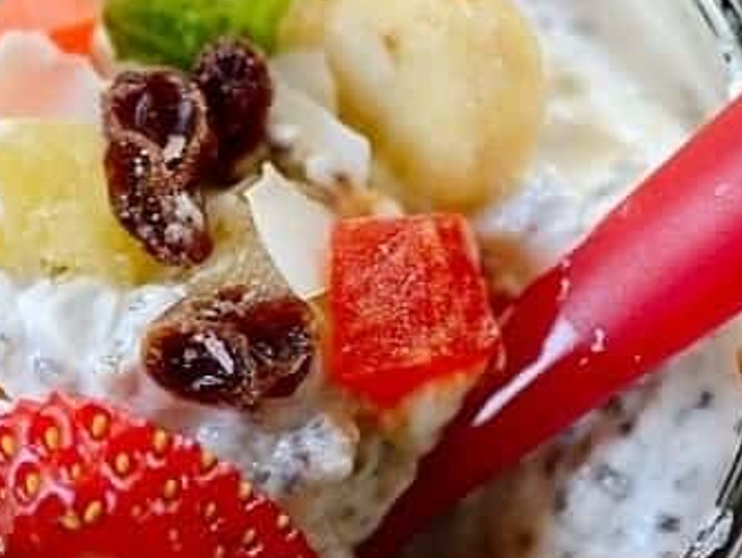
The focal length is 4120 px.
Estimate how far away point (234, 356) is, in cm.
28.5
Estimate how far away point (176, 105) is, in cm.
30.0
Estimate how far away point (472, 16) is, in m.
0.306
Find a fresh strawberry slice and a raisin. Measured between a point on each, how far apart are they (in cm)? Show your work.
Fresh strawberry slice: at (134, 541), depth ≈ 28.1 cm
Raisin: at (232, 347), depth ≈ 28.5 cm
Gap in the image plane ≈ 1.5 cm
Depth gap = 28.5 - 28.1 = 0.4 cm
Distance = √(gap in the image plane² + depth gap²) = √(1.5² + 0.4²) = 1.6 cm
